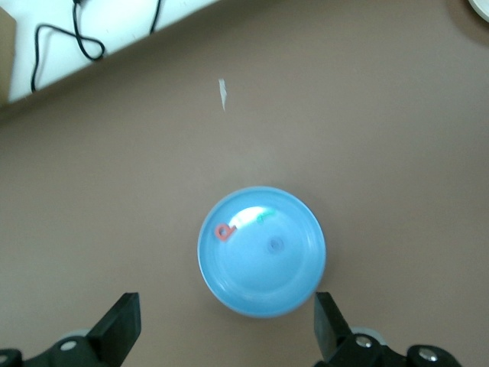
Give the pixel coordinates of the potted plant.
Not in the image.
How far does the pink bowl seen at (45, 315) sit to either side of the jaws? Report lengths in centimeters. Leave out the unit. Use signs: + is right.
Not in view.
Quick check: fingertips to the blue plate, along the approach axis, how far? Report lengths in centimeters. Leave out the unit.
29.7
